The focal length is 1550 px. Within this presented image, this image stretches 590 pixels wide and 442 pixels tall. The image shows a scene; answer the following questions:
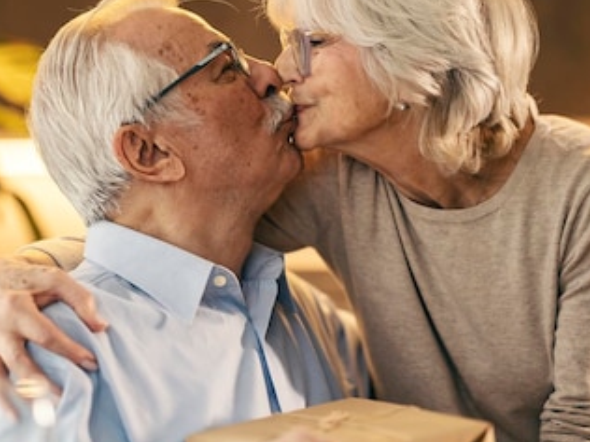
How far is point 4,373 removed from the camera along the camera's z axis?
1.65 metres

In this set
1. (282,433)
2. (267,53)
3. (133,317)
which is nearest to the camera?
(282,433)

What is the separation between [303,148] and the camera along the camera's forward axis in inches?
77.5

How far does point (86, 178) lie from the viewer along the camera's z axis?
74.8 inches

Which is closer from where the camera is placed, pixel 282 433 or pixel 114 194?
pixel 282 433

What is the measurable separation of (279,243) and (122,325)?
15.4 inches

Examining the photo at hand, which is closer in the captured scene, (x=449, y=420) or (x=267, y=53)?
(x=449, y=420)

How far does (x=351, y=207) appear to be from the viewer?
2.08 m

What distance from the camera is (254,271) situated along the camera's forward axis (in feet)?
6.50

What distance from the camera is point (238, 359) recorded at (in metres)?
1.84

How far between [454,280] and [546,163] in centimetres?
19

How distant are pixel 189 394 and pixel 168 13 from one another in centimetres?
49

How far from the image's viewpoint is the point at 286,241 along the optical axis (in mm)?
2098

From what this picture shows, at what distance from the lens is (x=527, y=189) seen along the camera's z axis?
1961 mm

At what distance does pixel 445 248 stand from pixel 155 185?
0.39 meters

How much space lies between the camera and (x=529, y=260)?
1.96 metres

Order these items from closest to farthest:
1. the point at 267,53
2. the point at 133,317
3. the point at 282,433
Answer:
1. the point at 282,433
2. the point at 133,317
3. the point at 267,53

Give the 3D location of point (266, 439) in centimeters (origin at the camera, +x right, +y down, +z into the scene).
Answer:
(-3, 21, 148)

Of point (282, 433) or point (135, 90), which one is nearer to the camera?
point (282, 433)

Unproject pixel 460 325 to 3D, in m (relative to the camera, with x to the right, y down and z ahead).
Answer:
(0.21, 0.14, 2.02)

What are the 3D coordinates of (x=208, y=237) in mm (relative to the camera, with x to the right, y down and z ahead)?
(-107, 21, 1905)

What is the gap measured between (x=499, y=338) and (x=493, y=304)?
1.8 inches

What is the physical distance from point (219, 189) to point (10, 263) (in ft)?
0.89
